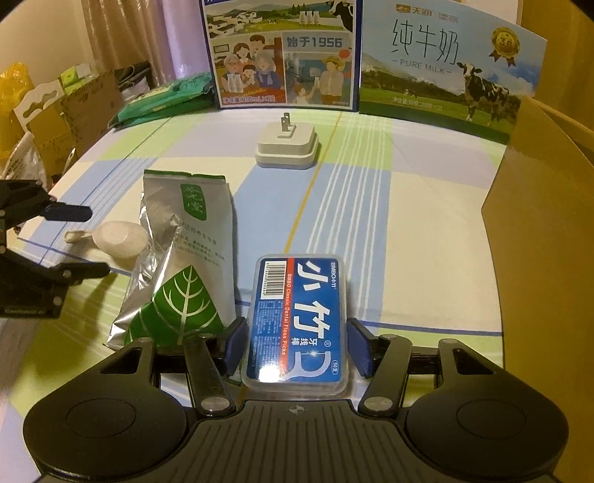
Quick one: depth of the checked cloth seen at 408,208 (cm)? Number only.
=> 23.9
Quick one: depth of point 85,132 (cm)? Number only.
=> 77.4
Quick one: depth of point 456,233 (cm)? Number only.
=> 21.8
Quick one: depth of point 412,133 (cm)? Number only.
=> 32.7
Quick one: depth of point 319,21 (cm)? Number only.
=> 26.7
Quick one: depth of point 446,204 (cm)? Number only.
=> 24.1
